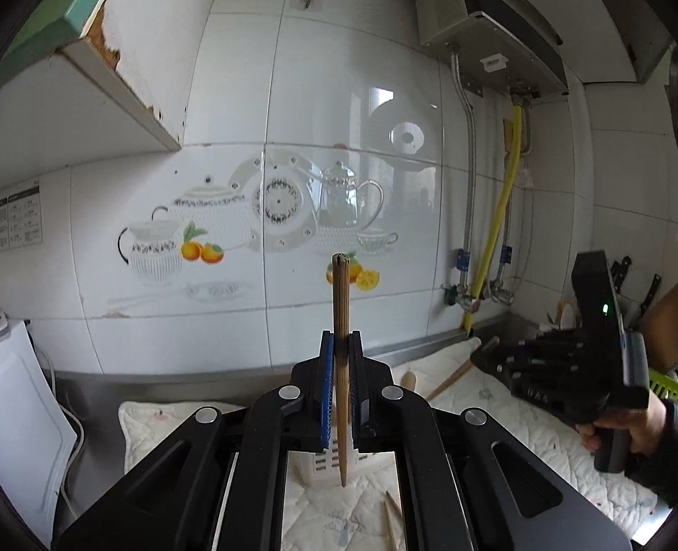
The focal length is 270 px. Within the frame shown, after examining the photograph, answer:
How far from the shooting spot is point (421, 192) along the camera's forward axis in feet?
1.542

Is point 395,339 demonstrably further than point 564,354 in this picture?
Yes

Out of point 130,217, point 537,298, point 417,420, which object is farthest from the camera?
point 537,298

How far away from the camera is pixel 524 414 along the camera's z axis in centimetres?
40.8

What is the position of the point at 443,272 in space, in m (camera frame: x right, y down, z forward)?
(0.217, -0.006, 0.537)

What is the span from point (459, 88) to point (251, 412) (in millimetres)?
529

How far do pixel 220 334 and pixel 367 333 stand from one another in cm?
26.6

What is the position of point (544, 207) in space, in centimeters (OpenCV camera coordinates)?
(53.7, -17.4, 54.1)

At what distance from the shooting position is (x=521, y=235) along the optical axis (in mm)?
622

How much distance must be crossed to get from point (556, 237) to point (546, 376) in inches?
22.25

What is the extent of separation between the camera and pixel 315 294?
0.443 meters

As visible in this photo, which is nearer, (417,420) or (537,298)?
(417,420)

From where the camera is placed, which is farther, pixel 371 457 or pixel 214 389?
pixel 214 389

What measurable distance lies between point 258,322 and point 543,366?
1.274ft

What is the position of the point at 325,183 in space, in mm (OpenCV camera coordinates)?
(-21, -141, 401)

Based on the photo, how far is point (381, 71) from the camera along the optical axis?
0.379 meters

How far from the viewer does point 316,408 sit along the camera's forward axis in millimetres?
76

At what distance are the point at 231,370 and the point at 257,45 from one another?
541 mm

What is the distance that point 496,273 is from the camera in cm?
57.4

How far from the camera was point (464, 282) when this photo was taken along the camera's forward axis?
0.519 m

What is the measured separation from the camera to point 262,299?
41.1cm

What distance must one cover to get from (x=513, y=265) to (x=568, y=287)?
178 millimetres

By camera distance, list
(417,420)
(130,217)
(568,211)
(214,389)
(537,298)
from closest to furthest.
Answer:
1. (417,420)
2. (130,217)
3. (214,389)
4. (568,211)
5. (537,298)
